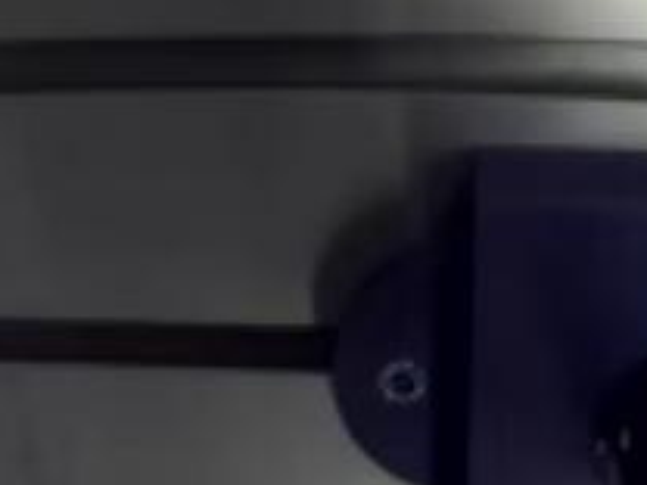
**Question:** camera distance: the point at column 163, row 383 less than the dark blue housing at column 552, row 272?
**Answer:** no

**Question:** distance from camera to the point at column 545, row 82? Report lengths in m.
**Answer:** 0.185 meters

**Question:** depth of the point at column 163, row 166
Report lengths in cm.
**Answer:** 19.4 centimeters

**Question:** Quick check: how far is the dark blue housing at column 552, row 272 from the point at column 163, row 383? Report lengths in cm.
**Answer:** 7.8 centimeters

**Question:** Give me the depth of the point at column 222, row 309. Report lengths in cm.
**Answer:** 20.2 centimeters

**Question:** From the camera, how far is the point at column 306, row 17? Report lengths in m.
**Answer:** 0.181 meters

